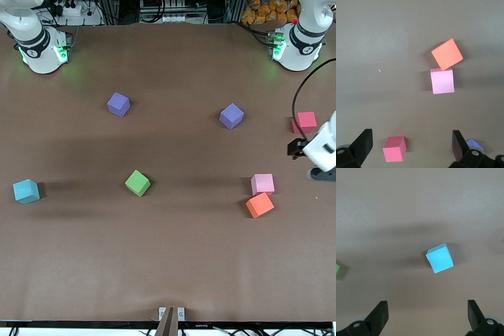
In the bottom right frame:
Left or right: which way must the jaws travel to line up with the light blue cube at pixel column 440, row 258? Right
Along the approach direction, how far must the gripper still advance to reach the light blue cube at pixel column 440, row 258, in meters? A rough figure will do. 0.22 meters
